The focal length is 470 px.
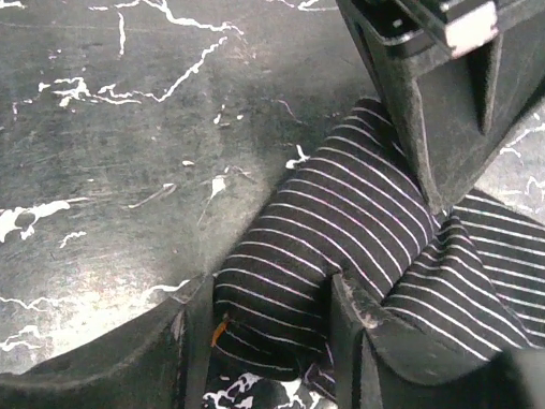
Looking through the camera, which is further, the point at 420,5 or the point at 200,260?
the point at 200,260

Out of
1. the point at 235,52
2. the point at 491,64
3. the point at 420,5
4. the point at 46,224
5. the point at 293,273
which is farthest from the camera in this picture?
the point at 235,52

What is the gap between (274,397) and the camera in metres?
0.16

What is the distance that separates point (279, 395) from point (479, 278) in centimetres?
8.4

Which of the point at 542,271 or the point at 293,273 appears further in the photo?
the point at 542,271

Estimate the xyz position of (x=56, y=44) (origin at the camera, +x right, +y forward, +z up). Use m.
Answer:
(-0.079, 0.177, 0.058)

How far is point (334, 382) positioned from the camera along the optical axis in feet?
0.49

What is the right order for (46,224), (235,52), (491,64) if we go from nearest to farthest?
(491,64) < (46,224) < (235,52)

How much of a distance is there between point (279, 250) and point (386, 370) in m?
0.08

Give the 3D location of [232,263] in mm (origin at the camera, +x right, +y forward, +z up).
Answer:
(-13, 148, -19)

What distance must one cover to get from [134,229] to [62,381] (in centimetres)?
11.0

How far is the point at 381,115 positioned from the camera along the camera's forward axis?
0.517ft

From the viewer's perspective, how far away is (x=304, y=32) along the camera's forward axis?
19.0cm

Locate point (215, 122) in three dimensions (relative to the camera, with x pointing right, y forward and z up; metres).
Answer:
(-0.021, 0.178, 0.030)

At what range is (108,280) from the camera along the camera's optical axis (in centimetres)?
16.3

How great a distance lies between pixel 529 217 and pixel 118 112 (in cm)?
16.2

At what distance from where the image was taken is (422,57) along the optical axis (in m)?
0.10

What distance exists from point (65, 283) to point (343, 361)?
0.333 feet

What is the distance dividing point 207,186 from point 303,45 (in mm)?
69

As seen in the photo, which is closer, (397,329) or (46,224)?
(397,329)

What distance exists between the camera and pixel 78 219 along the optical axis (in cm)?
16.6

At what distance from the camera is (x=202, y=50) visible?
0.18m

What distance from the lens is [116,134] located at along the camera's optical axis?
6.81 inches
